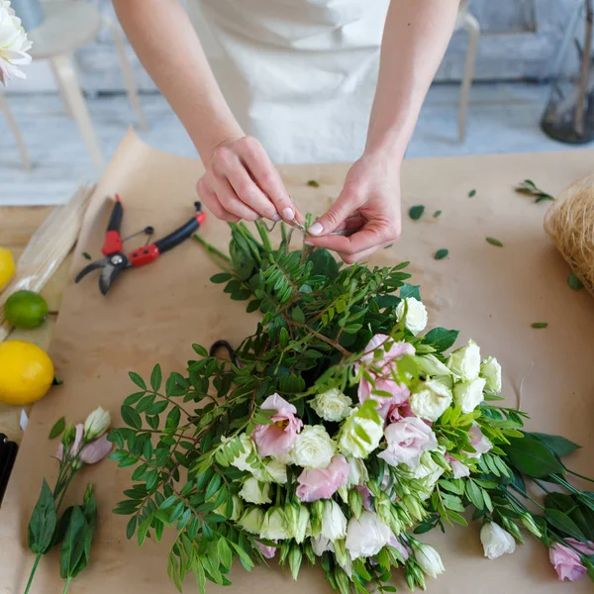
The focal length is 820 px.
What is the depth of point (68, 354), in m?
1.017
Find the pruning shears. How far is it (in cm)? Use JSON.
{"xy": [138, 254], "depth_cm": 109.1}
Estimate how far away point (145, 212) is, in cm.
116.5
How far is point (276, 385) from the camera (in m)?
0.817
